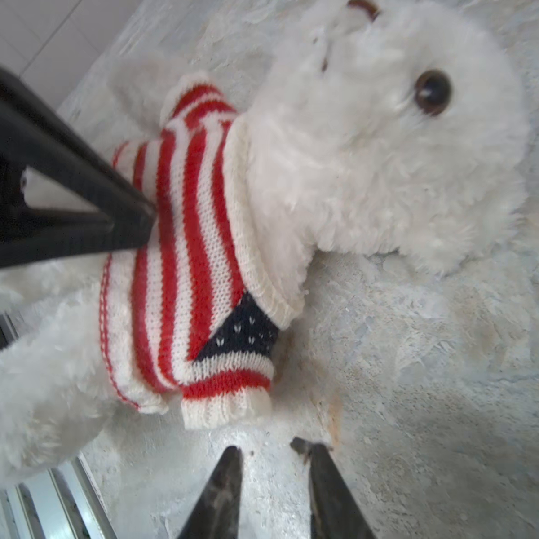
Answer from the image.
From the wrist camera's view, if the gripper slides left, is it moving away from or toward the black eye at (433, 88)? Away from.
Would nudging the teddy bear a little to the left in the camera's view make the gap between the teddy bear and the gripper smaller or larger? Smaller.
